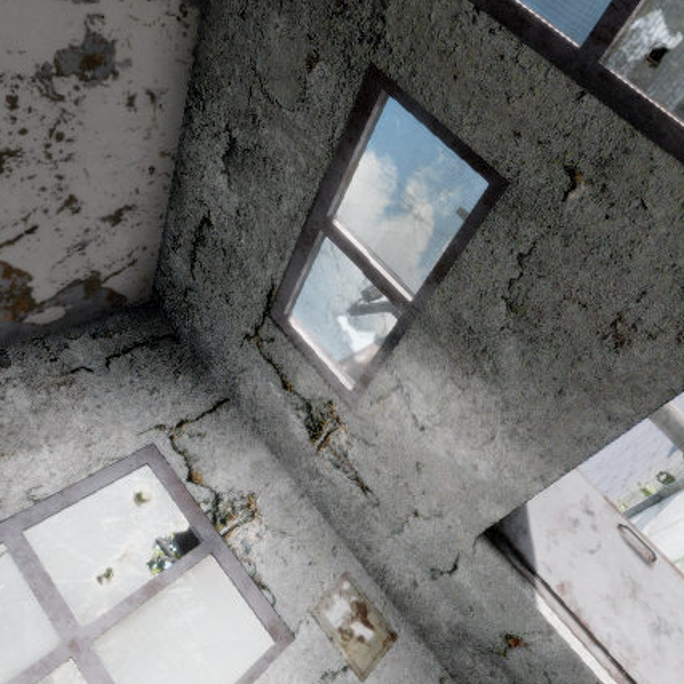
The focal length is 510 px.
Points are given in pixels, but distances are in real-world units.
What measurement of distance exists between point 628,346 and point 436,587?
128 inches

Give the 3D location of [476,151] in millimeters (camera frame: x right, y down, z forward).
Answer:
(869, -1217, 3139)

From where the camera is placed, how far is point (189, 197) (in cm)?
556

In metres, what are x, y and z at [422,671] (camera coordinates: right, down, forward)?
(0.86, 3.37, 5.33)

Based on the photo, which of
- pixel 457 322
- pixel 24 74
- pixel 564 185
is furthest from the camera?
pixel 24 74

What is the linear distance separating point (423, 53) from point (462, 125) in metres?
0.52

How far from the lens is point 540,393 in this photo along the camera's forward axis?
11.3 feet

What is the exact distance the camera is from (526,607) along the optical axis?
14.0 feet

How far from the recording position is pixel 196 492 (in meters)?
5.71

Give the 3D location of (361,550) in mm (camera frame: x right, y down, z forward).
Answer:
(249, 2265, 5707)

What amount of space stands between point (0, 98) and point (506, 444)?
4.56 meters

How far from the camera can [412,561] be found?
5139 mm

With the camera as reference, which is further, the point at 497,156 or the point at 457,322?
the point at 457,322

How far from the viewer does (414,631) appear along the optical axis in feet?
18.2

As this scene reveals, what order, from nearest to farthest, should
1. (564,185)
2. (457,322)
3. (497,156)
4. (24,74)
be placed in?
1. (564,185)
2. (497,156)
3. (457,322)
4. (24,74)

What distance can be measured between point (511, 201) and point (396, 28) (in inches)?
53.6

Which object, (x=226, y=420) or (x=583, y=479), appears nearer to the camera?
(x=583, y=479)

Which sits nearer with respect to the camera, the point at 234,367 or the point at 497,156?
the point at 497,156

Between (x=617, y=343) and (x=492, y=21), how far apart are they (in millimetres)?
2025

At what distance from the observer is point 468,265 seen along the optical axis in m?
3.48

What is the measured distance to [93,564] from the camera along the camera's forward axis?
34.4 ft

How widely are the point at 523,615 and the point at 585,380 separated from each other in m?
2.39

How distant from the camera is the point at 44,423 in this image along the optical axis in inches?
222
